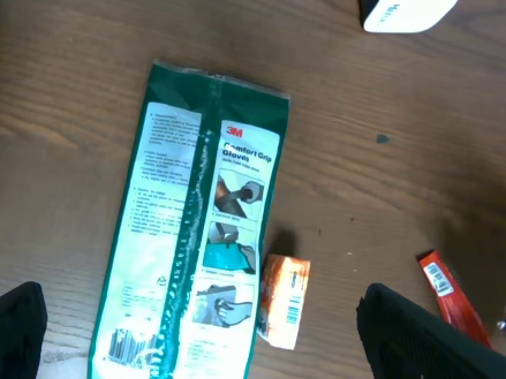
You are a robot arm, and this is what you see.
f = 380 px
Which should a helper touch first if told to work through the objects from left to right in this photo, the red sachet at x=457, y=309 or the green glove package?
the green glove package
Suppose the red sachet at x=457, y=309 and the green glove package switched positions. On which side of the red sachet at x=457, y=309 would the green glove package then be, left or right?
right
